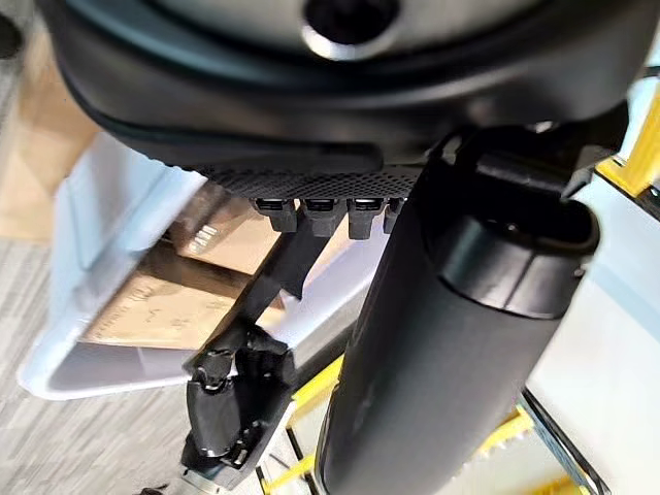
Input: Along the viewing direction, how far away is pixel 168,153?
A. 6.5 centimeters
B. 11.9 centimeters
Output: A.
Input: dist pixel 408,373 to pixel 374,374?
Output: 0.9 centimeters.
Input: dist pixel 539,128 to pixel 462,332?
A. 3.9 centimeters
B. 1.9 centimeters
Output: A.
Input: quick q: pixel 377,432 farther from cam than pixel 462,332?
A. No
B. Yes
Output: B.
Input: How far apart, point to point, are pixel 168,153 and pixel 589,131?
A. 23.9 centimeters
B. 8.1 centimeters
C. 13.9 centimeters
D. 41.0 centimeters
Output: B.
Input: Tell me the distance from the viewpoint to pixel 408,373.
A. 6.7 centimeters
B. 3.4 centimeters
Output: A.
